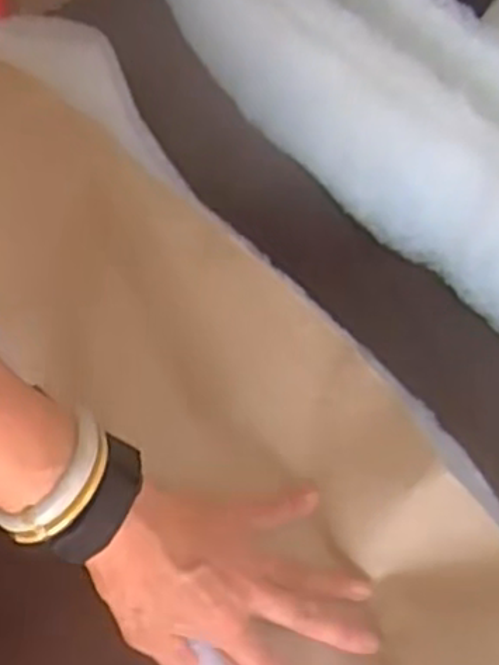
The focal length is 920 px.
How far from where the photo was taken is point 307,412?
1.869 feet

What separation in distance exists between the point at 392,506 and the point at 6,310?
277 mm

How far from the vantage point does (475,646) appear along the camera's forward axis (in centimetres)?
49.3

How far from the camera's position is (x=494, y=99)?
54.4 cm

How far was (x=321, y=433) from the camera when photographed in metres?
0.563

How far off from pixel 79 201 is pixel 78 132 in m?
0.041

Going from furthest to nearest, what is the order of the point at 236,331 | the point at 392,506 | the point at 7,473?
the point at 236,331
the point at 392,506
the point at 7,473

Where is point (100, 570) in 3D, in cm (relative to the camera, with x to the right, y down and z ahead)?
(-7.4, 11.7, 44.2)

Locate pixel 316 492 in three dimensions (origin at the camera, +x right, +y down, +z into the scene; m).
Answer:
(0.041, 0.097, 0.552)

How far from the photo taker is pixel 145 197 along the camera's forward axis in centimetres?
60.2

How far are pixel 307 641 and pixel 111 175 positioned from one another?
0.313 metres

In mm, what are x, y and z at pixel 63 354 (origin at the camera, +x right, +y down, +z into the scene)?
(-120, 15, 598)

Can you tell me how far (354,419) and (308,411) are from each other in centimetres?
3.0

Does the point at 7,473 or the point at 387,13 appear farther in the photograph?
the point at 387,13

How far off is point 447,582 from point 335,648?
74 mm

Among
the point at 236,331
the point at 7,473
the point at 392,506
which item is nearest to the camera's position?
the point at 7,473

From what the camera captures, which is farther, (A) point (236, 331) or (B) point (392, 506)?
(A) point (236, 331)

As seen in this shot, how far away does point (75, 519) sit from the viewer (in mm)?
419

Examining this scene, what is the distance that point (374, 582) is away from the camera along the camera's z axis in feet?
1.750

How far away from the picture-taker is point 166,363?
593mm

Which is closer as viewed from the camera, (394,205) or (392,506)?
(392,506)

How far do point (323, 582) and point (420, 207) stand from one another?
0.229 m

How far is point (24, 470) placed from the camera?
1.290ft
